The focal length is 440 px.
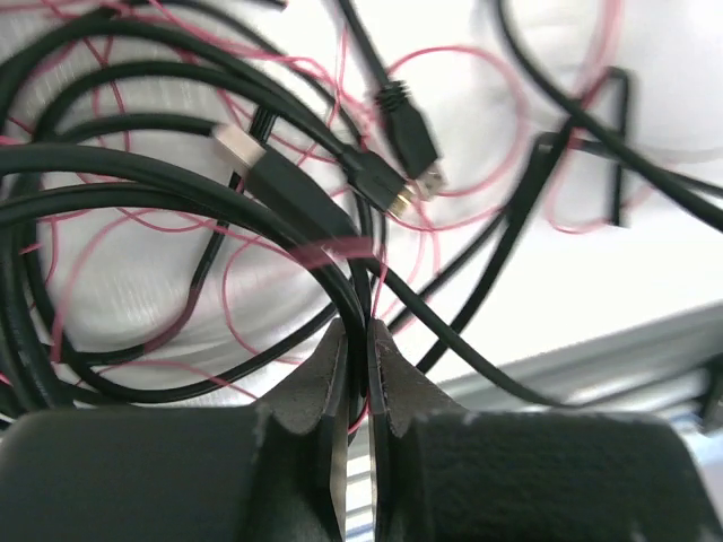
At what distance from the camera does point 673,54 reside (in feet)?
0.63

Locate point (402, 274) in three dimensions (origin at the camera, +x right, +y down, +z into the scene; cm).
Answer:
(1.7, -0.1, 20.0)

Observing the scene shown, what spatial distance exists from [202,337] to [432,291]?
102 millimetres

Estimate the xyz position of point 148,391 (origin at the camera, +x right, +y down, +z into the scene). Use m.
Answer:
(-0.087, 0.046, 0.178)

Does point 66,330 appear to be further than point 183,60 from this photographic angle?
Yes

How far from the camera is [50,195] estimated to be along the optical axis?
0.10 metres

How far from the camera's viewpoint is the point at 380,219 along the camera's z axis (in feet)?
0.60

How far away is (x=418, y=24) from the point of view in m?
0.15

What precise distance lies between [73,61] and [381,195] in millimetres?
104

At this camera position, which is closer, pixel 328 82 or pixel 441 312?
pixel 328 82

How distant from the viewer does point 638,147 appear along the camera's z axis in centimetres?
20.7

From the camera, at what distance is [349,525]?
0.27m

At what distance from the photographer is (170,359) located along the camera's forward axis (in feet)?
0.60

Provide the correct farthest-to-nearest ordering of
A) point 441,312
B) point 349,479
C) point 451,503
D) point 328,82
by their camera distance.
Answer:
point 349,479, point 441,312, point 328,82, point 451,503

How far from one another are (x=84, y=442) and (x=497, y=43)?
18.3cm

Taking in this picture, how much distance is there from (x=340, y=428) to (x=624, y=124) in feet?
0.64

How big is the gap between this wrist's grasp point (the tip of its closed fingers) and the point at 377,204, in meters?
0.05

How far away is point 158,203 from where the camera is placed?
107 millimetres

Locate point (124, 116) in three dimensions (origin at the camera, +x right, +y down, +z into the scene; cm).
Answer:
(-7.2, -4.8, 13.1)

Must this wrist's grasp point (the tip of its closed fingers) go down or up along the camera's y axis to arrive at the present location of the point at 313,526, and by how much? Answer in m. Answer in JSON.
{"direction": "down", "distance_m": 0.019}

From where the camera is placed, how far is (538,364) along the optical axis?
0.836ft

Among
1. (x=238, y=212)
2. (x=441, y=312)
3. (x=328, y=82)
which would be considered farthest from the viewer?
(x=441, y=312)

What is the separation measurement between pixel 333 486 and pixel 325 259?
62 millimetres

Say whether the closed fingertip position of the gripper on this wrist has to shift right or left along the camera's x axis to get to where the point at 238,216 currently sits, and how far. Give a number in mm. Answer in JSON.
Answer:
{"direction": "left", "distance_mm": 28}

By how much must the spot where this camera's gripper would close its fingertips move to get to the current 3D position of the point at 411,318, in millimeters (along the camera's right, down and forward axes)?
(25, 3, 63)
